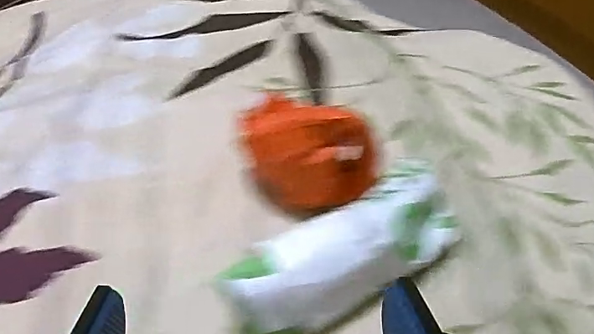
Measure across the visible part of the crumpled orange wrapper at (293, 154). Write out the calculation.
Real size ≈ 5.0 cm
Endpoints: (249, 169), (371, 128)
Size in the image = √((371 - 249)² + (169 - 128)²) = 129 px
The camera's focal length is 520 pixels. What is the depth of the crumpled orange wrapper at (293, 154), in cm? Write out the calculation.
Depth = focal length × real size / size in the image = 520 × 5.0 / 129 = 20.2 cm
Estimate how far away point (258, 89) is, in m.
0.267
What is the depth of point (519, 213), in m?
0.190
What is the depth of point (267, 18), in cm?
35.3
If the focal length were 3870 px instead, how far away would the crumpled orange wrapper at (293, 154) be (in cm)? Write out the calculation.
Depth = focal length × real size / size in the image = 3870 × 5.0 / 129 = 150.0 cm
